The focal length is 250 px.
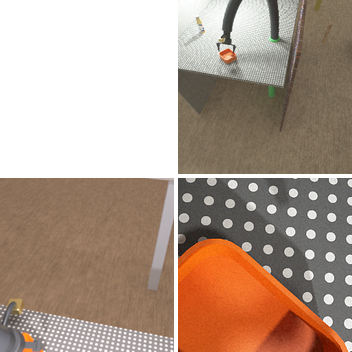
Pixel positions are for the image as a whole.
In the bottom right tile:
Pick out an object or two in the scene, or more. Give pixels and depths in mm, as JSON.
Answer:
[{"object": "tray", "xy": [225, 334], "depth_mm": 165}]

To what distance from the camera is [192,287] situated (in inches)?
6.59

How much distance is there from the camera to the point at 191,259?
0.490ft

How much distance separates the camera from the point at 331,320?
0.18m

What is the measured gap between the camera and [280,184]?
7.58 inches

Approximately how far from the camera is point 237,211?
0.18 meters
